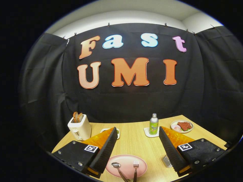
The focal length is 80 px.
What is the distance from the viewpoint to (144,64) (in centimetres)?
74.1

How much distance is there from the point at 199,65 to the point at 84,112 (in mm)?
1604

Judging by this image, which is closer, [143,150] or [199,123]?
[143,150]

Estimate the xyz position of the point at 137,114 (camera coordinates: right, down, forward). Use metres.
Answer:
(0.154, 0.284, 0.812)

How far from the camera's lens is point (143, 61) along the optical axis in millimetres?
739

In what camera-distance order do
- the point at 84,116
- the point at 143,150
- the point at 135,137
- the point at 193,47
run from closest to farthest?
the point at 143,150, the point at 135,137, the point at 84,116, the point at 193,47

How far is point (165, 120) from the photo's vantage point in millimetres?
659

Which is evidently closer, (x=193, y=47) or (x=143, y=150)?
(x=143, y=150)

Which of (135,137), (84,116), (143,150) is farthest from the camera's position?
(84,116)

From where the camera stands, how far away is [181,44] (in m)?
0.67

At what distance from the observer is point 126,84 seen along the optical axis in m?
0.79

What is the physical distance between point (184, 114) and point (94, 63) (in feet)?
4.07

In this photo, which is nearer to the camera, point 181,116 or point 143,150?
point 143,150

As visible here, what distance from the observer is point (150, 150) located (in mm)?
334

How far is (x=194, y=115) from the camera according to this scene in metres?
0.74

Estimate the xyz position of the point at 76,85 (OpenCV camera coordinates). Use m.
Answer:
(-0.517, -0.078, 0.858)

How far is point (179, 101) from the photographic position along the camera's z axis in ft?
2.47

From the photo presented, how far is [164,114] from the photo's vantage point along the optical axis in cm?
78.2

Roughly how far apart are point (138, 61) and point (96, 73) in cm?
44.3

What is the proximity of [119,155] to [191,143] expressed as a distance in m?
0.45

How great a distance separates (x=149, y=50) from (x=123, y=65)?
329mm

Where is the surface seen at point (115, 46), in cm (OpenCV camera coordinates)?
(-8.7, -53.3, 75.7)

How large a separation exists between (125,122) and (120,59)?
74.2cm
